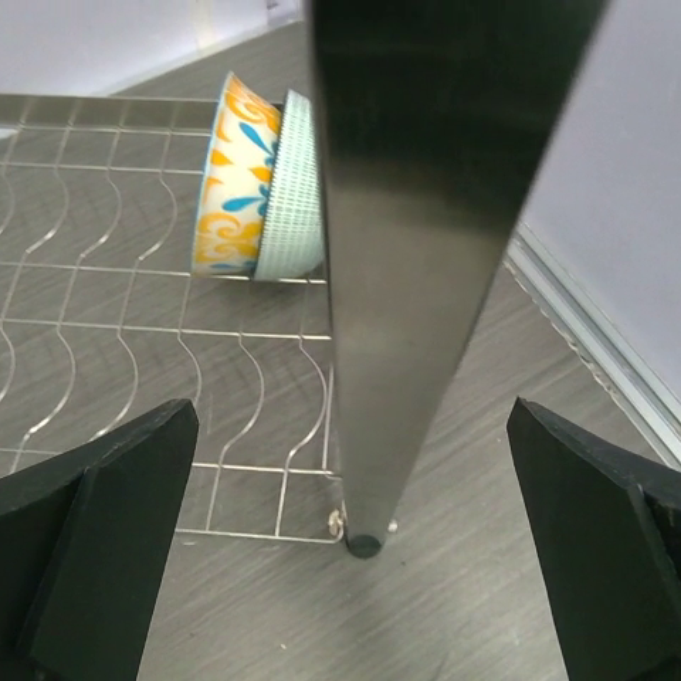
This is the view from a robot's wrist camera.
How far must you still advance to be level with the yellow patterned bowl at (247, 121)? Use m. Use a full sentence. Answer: The along-axis distance from the fingertips to the yellow patterned bowl at (247, 121) works out to 0.192 m.
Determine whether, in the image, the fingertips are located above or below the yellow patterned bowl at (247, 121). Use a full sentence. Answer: In the image, the fingertips are below the yellow patterned bowl at (247, 121).
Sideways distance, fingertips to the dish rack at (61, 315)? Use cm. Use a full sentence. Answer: Measured sideways from the fingers, the position of the dish rack at (61, 315) is 21.2 cm to the left.
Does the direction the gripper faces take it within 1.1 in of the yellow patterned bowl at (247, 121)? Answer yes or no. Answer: No.
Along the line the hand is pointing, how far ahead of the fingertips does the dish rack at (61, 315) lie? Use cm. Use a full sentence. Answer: Depth-wise, along the approach, the dish rack at (61, 315) lies in front of the fingers by 19.1 cm.
